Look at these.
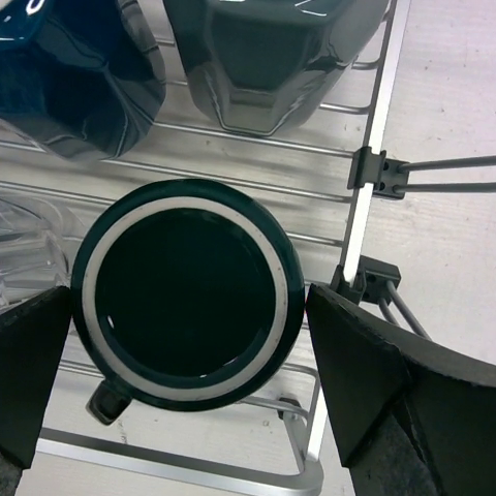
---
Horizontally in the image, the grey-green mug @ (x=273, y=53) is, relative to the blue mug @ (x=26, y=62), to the right.
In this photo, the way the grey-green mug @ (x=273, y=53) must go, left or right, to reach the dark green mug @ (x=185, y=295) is left.
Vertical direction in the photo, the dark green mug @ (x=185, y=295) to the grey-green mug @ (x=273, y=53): up.
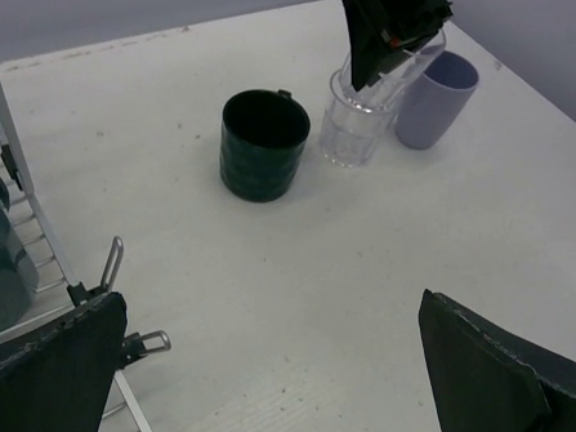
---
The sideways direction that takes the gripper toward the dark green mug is left.
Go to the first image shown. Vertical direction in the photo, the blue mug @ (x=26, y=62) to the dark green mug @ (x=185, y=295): down.
